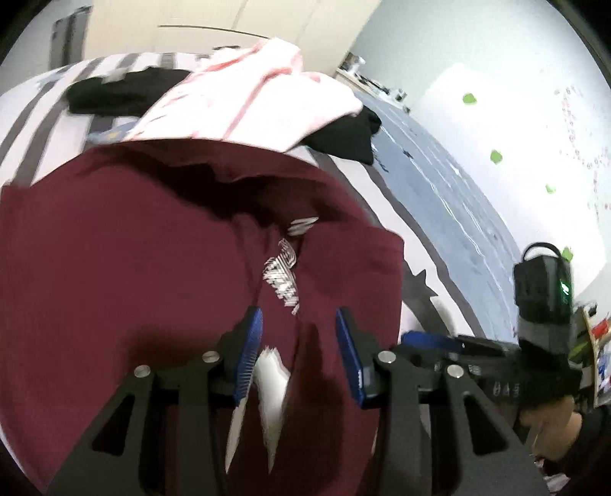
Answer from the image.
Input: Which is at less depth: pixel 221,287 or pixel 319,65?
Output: Out of pixel 221,287 and pixel 319,65, closest to the camera is pixel 221,287.
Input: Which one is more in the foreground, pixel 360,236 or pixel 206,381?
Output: Comparing pixel 360,236 with pixel 206,381, the nearer to the camera is pixel 206,381.
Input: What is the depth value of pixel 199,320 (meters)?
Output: The estimated depth of pixel 199,320 from the camera is 0.137 metres.
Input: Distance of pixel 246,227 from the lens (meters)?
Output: The camera depth at pixel 246,227 is 0.189 metres.
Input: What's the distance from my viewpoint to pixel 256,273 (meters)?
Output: In camera coordinates, pixel 256,273 has a depth of 0.175 metres.
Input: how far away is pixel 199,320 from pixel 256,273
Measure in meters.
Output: As the crow flies, pixel 256,273 to pixel 199,320 is 0.057 metres.
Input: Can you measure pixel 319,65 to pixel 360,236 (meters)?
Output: A straight line from pixel 319,65 to pixel 360,236 would be 1.575 metres long.
